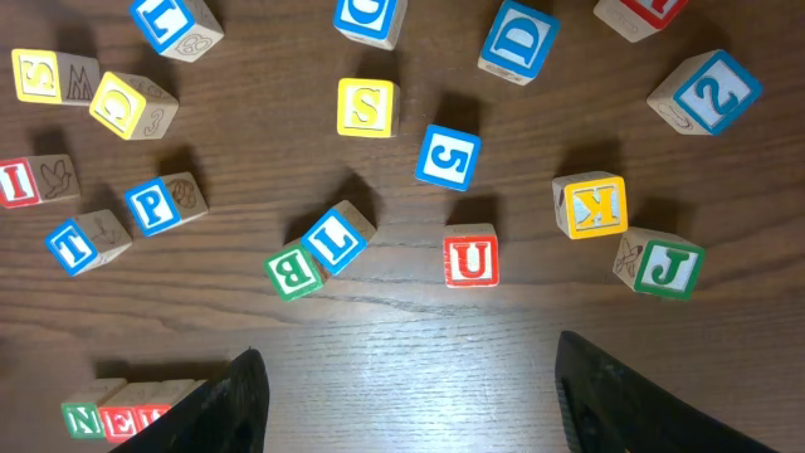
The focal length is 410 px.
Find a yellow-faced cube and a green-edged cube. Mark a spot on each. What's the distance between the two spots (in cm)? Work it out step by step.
Yellow-faced cube: at (367, 96), depth ≈ 21.8 cm
Green-edged cube: at (297, 276), depth ≈ 24.7 cm
Offset across the image ≈ 10.9 cm
Depth offset = 24.7 - 21.8 = 2.9 cm
Total distance = √(offset across the image² + depth offset²) = √(10.9² + 2.9²) = 11.3 cm
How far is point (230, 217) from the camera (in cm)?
27.8
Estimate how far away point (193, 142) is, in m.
0.27
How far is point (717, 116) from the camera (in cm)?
19.7
